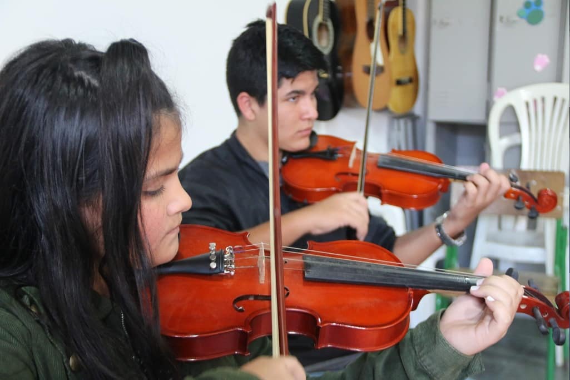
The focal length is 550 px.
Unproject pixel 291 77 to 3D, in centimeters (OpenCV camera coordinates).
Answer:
(1, -27, 131)

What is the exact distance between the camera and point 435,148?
9.30 feet

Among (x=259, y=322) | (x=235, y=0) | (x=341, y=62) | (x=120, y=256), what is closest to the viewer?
(x=120, y=256)

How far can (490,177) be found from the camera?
4.16 feet

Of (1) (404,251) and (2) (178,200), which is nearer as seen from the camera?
(2) (178,200)

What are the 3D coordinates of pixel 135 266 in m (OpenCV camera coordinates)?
(-0.18, 0.09, 0.67)

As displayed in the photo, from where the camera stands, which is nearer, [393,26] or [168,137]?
[168,137]

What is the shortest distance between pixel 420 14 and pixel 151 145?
240 centimetres

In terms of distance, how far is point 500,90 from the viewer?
2488mm

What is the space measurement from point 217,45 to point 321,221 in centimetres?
101

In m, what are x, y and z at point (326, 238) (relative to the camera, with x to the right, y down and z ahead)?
(0.10, 0.12, 1.34)

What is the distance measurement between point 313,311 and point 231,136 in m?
0.68

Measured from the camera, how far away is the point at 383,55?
245 cm

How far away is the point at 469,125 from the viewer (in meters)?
3.01

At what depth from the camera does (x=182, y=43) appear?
1.79 metres

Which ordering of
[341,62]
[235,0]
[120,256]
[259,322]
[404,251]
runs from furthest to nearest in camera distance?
[341,62] → [235,0] → [404,251] → [259,322] → [120,256]

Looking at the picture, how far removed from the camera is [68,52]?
0.63m

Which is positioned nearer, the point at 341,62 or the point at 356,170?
the point at 356,170

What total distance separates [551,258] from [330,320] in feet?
5.63

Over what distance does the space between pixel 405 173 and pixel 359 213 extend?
12.8 inches

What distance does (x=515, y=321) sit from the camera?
259 cm

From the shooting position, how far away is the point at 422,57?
9.25 ft

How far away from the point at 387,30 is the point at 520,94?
2.14 ft
